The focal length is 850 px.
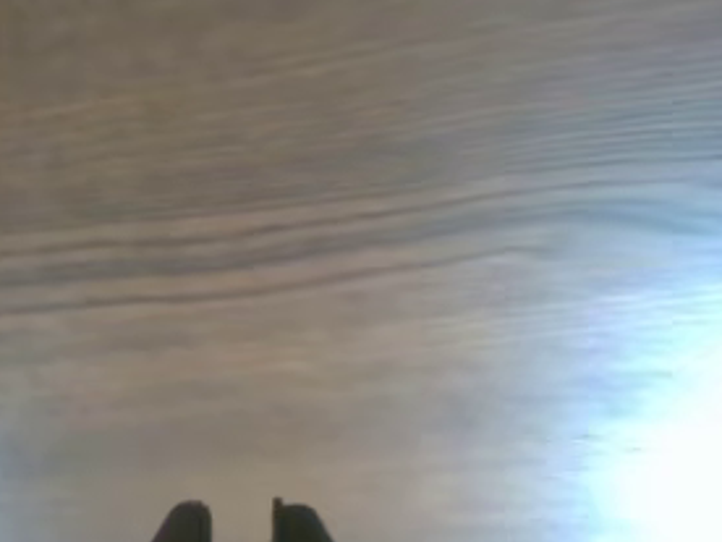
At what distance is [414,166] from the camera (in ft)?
0.862

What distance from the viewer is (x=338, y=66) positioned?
0.825ft

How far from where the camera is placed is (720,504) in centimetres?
30.6

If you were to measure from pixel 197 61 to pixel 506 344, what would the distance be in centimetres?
13.3

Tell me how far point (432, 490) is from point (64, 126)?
175 millimetres

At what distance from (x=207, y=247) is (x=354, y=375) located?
6.5 centimetres

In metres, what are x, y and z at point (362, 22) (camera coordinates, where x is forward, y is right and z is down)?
(0.247, 0.000, -0.073)

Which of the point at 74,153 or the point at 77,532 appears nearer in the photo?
the point at 74,153

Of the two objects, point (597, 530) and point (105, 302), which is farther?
point (597, 530)

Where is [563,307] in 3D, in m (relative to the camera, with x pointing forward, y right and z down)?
(0.280, 0.063, 0.011)

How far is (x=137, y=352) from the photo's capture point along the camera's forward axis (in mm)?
282

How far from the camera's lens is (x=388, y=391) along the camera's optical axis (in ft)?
0.949

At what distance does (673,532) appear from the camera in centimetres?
31.0

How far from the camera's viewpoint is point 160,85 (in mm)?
251

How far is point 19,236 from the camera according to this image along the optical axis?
0.876 ft

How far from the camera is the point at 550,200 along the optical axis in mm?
267

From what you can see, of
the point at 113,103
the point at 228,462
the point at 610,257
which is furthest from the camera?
the point at 228,462

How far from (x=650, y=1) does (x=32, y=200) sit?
195mm

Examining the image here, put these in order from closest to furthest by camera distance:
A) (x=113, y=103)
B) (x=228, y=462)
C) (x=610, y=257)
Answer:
(x=113, y=103)
(x=610, y=257)
(x=228, y=462)

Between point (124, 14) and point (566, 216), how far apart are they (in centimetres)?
14.7

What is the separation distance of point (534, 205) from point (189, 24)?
0.118 metres

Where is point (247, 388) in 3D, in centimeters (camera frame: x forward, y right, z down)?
(28.8, -3.9, 4.0)
